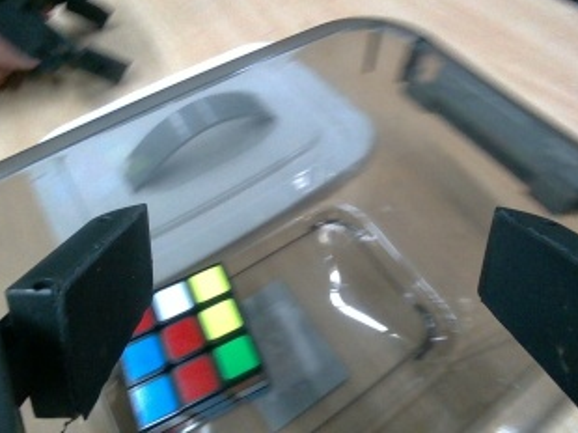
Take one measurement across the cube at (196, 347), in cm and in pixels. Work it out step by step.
True size ≈ 6.5 cm
Edges: (125, 377), (245, 328)
Size in the image = √((245 − 125)² + (377 − 328)²) = 130 px
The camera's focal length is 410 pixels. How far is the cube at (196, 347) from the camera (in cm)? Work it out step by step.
Distance from the camera = focal length × true size / size in the image = 410 × 6.5 / 130 = 20.5 cm
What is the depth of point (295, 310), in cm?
24.7
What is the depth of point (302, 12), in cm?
41.9
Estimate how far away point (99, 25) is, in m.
0.411
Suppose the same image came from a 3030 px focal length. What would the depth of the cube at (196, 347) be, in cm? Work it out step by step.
Distance from the camera = focal length × true size / size in the image = 3030 × 6.5 / 130 = 151.5 cm
